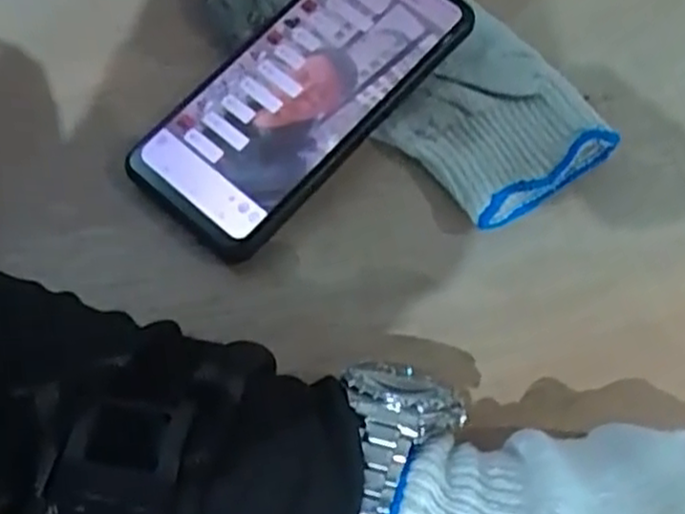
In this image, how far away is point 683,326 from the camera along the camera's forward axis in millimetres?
303

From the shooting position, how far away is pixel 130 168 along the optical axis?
0.334m

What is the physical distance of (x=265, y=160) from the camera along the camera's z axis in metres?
0.330

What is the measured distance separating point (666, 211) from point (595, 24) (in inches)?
4.57

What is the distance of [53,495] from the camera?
0.764ft

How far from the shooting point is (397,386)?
246mm

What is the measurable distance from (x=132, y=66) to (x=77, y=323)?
0.166 m

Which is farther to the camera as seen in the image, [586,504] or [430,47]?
[430,47]

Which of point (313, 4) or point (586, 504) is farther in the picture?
point (313, 4)

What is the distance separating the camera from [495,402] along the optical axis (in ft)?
0.969

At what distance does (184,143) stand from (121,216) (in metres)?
0.042

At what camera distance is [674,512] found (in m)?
0.199

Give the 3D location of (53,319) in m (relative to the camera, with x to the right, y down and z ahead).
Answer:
(-0.101, 0.022, 0.269)

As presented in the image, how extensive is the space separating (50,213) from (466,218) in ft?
0.611

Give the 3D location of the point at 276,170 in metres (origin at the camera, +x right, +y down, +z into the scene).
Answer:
(-0.028, -0.037, 0.328)

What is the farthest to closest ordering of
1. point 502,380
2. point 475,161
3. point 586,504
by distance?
1. point 475,161
2. point 502,380
3. point 586,504

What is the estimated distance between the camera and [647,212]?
0.321 metres

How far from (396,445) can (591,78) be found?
0.725 feet

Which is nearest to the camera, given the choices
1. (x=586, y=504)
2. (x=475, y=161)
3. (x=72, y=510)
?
(x=586, y=504)

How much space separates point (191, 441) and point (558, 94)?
0.220 meters

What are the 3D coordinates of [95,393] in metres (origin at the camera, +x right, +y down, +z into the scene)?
(-0.077, 0.043, 0.238)

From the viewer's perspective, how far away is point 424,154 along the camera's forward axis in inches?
13.21
